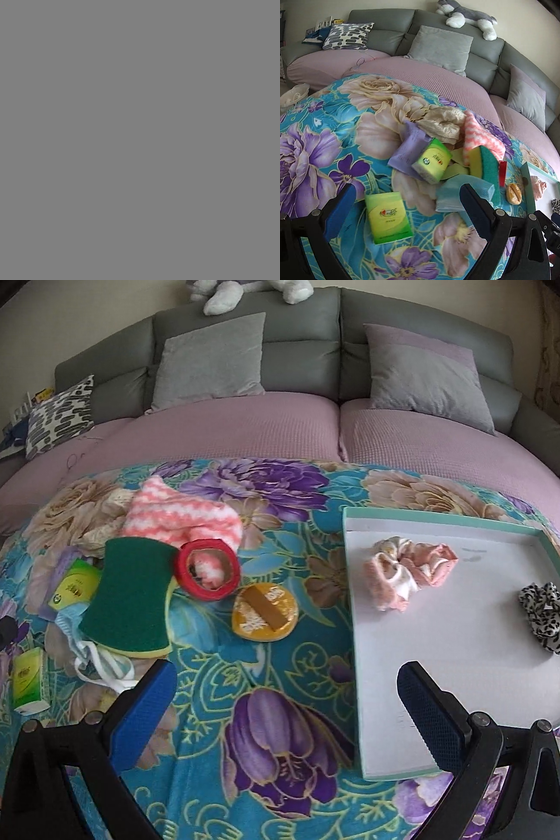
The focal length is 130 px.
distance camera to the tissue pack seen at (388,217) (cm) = 12.9
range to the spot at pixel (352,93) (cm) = 29.5
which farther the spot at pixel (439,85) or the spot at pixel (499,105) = spot at pixel (499,105)
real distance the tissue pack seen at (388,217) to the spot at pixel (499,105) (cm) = 84.0
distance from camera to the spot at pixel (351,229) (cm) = 11.9
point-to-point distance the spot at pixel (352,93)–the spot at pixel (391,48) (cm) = 86.5
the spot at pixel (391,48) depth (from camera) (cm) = 88.4
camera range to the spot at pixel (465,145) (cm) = 23.4
